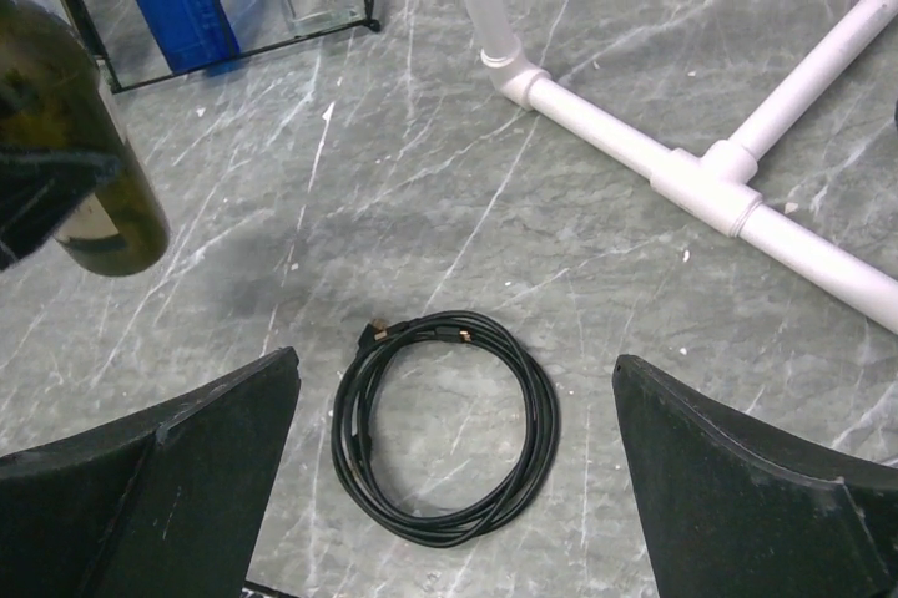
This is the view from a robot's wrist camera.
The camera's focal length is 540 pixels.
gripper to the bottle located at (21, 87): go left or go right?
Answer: left
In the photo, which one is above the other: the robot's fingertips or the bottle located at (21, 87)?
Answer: the bottle located at (21, 87)
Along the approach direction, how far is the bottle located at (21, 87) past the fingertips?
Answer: 16.3 cm
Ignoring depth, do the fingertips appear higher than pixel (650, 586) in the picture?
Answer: yes
